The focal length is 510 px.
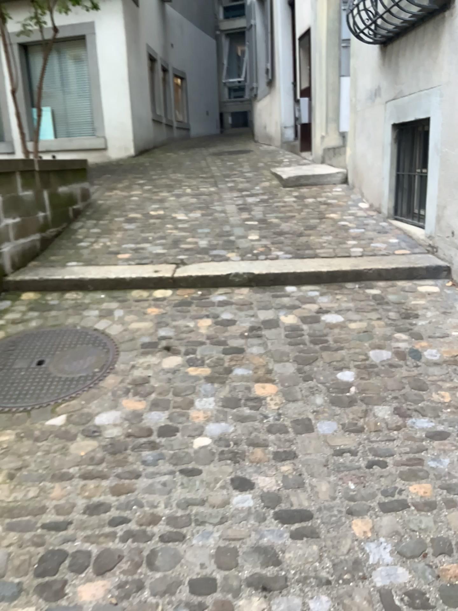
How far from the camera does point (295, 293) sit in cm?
310

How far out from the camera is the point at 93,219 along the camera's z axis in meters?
4.41

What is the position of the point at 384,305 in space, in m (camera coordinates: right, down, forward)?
(0.89, 0.04, 2.91)

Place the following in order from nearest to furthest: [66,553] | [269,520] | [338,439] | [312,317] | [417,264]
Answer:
[66,553] < [269,520] < [338,439] < [312,317] < [417,264]

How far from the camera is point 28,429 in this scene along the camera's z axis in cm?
203

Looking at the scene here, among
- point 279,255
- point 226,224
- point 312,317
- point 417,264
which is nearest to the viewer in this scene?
point 312,317

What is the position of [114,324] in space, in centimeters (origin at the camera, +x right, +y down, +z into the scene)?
(-62, 14, 280)

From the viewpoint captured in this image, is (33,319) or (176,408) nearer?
(176,408)

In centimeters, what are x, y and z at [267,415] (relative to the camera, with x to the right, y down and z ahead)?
(16, 48, 211)

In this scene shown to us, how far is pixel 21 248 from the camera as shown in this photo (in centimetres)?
340

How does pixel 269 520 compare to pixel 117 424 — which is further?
pixel 117 424

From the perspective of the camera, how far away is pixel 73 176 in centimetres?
425

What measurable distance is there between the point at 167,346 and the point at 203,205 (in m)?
2.45

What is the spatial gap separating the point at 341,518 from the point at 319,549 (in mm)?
137

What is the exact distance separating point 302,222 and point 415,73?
134 cm

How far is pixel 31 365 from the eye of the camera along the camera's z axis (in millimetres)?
2479

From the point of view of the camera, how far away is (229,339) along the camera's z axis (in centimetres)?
263

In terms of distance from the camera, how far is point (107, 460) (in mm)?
1884

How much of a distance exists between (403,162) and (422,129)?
0.43 meters

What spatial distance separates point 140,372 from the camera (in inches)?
93.7

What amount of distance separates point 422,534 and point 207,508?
68 cm

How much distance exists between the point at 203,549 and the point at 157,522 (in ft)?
0.58

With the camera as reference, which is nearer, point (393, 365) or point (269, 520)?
point (269, 520)
